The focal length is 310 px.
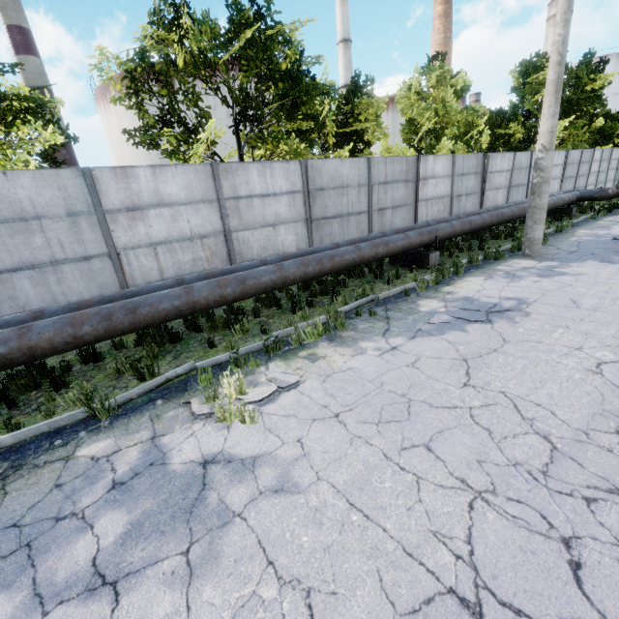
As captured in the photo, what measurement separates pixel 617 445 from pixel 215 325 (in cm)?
660

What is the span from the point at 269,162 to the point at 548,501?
9.48 meters

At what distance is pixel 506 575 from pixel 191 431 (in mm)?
3398

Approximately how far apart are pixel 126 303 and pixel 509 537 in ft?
19.0

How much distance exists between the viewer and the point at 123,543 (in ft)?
8.80

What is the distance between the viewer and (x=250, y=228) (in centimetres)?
932

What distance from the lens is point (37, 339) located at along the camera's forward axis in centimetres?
453

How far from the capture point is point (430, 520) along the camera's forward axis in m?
2.58

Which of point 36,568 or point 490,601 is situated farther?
point 36,568

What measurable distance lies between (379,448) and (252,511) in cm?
142

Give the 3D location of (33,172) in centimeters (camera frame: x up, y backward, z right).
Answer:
(278, -630, -562)

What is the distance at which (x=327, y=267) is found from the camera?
746 cm

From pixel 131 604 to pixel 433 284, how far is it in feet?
27.1

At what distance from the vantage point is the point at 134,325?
207 inches

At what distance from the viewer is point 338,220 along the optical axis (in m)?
11.1

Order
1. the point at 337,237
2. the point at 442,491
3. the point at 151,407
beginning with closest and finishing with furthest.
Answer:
the point at 442,491 < the point at 151,407 < the point at 337,237

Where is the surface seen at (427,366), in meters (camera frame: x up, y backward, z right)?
(-0.87, -4.76, 1.81)

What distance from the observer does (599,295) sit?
259 inches

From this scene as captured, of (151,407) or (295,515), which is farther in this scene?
(151,407)

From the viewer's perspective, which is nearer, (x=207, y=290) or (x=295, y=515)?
(x=295, y=515)

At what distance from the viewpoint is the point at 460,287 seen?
802 centimetres

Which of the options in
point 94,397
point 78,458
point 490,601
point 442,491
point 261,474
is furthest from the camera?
point 94,397

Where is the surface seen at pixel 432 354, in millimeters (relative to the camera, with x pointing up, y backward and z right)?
(-736, -5066, 2019)
